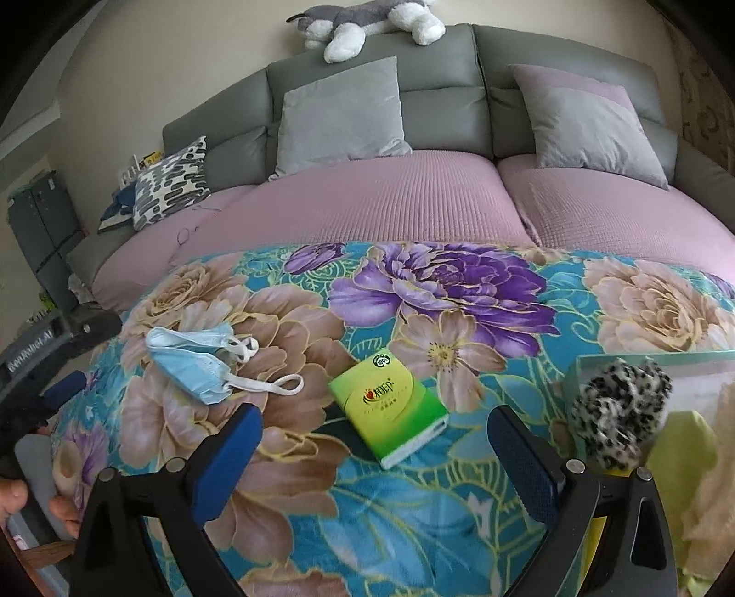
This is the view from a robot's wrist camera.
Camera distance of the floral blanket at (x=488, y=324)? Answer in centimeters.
Depth: 20.8 cm.
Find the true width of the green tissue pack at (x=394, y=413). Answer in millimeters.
Approximately 46 mm.
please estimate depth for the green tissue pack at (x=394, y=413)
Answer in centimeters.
It's roughly 15.0 cm from the lens.
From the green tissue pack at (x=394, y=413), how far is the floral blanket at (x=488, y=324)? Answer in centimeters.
About 10.9 cm apart.
